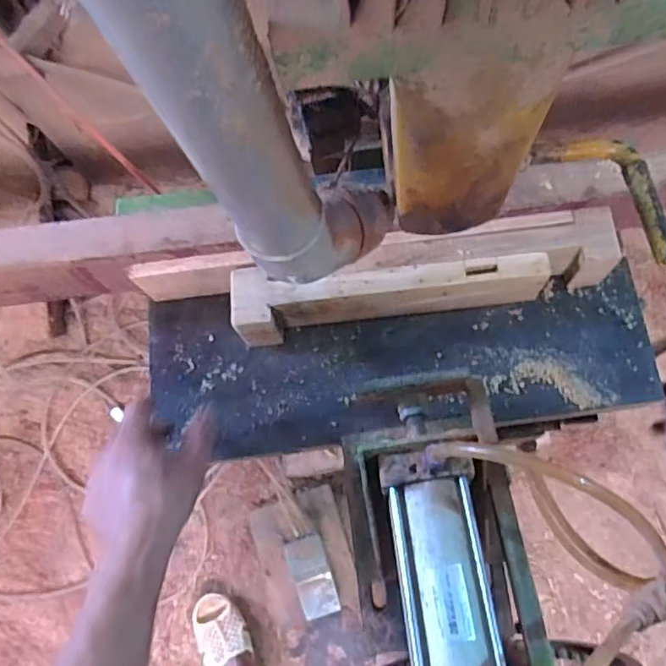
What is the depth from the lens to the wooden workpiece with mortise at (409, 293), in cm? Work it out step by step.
Edge pixels: (231, 308), (540, 291)
Actual span parallel to the image plane ≈ 31.3 cm
Span in pixels = √((540 − 231)² + (308 − 291)²) = 309 px
Focal length ≈ 580 px
Distance from the camera = focal length × actual span / span in pixels = 580 × 31.3 / 309 = 58.8 cm
